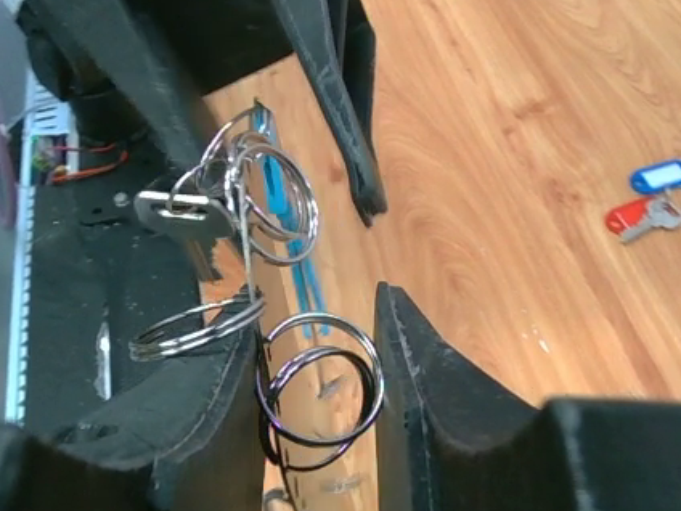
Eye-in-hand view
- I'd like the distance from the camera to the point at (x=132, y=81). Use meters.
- Around 0.18 meters.
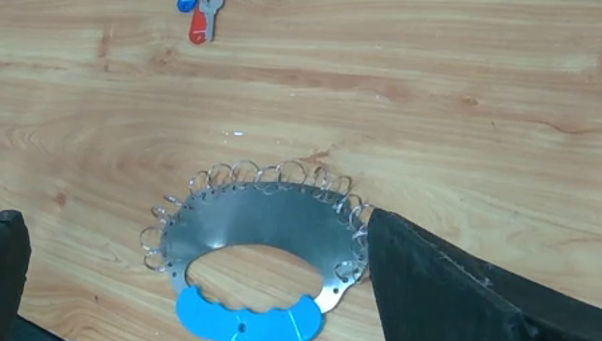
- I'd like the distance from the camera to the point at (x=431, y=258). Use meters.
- Around 0.11 meters.
